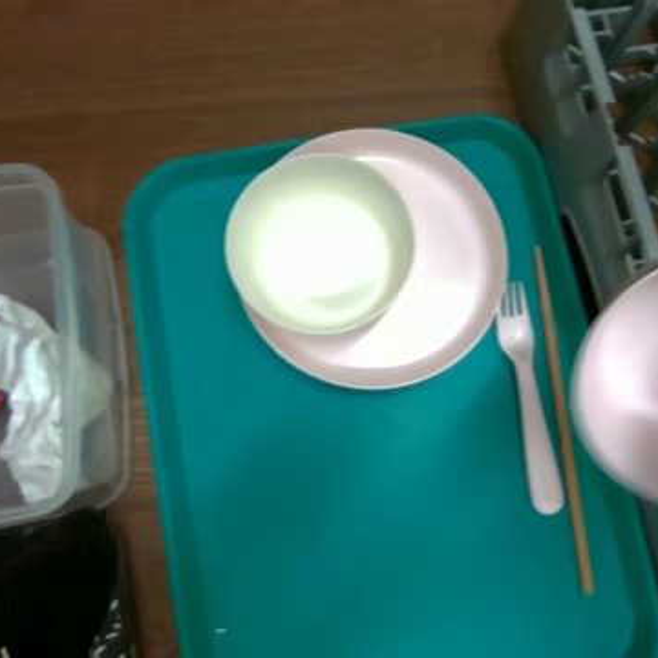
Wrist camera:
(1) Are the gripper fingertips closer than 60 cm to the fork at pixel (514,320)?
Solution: yes
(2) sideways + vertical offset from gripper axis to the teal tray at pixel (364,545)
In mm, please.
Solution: left 23 mm, then down 225 mm
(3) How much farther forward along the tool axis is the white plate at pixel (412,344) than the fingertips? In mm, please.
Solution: about 295 mm
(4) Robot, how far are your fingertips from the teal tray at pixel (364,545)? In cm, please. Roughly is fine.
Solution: about 31 cm
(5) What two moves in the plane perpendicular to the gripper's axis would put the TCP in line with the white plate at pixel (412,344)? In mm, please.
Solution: right 8 mm, then down 118 mm
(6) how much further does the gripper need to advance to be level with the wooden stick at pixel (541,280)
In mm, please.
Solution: about 333 mm
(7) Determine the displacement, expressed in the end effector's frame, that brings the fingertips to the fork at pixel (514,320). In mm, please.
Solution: right 81 mm, then down 107 mm, then forward 310 mm
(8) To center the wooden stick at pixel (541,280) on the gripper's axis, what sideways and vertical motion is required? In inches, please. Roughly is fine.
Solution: right 4 in, then down 3 in
